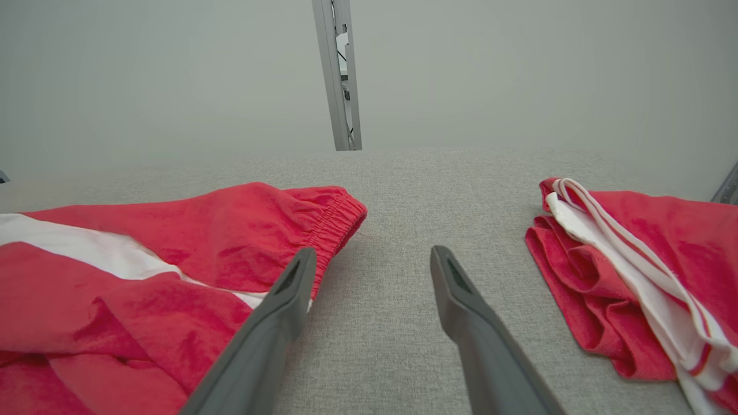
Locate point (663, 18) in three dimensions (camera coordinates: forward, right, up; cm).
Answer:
(47.4, 53.8, 34.0)

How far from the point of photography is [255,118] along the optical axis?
634 millimetres

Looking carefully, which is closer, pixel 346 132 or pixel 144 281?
pixel 144 281

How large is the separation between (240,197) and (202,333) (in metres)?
0.081

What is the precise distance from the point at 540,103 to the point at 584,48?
117 millimetres

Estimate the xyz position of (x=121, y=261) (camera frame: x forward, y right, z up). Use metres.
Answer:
(0.175, -0.154, -0.035)

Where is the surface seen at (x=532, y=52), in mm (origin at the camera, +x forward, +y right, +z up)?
(531, 316, 293)

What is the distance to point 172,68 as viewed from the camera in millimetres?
574

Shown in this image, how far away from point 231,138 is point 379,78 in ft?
1.197

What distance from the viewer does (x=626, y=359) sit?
0.466 feet

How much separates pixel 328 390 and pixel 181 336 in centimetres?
7.6

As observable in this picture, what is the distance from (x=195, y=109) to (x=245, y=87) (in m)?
0.130

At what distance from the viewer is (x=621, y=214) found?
202 mm

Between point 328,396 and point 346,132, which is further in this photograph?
point 346,132

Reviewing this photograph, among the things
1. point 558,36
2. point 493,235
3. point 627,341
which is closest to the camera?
point 627,341

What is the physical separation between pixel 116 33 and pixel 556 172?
798 mm

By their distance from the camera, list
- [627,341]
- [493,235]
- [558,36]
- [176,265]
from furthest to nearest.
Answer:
1. [558,36]
2. [493,235]
3. [176,265]
4. [627,341]

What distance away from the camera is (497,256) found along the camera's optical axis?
0.209 m

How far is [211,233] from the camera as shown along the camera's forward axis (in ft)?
0.574

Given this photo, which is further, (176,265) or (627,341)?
(176,265)

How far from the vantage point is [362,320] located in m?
0.174

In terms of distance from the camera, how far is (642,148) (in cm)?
61.9

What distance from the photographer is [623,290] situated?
0.496 ft
